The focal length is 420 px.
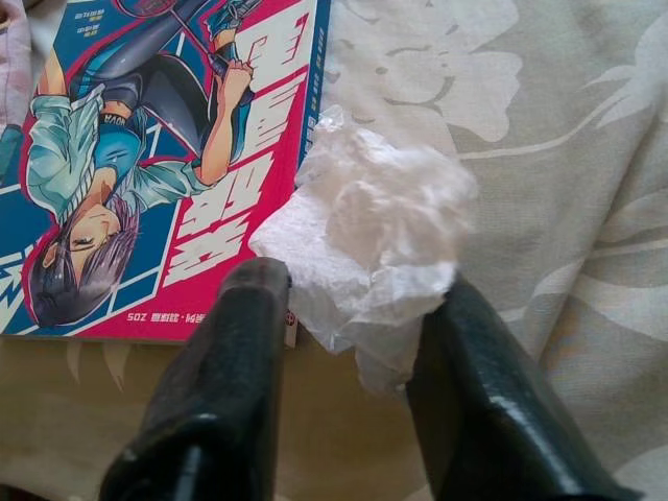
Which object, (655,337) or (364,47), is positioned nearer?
(655,337)

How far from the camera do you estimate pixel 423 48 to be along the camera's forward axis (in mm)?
163

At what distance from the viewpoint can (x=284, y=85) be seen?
6.70 inches

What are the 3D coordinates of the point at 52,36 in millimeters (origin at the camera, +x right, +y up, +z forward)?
(-163, 126, 245)

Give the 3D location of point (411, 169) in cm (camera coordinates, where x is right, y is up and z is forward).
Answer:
(2.0, 2.0, 10.5)

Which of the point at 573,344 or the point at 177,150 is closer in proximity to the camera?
the point at 573,344

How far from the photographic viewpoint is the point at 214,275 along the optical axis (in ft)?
0.490

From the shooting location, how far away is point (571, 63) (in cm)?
14.0

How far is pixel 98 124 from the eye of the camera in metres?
0.197

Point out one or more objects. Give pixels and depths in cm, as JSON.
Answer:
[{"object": "crumpled tissue", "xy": [371, 245], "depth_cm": 9.2}]

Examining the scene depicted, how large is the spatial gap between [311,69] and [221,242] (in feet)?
0.262

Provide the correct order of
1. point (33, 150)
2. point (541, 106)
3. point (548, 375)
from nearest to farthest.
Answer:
point (548, 375)
point (541, 106)
point (33, 150)

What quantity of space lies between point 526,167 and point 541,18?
64mm

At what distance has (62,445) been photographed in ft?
0.605

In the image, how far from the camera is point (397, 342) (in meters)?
0.082

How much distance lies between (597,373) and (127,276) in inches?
6.28

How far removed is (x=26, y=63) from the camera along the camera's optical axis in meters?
0.242
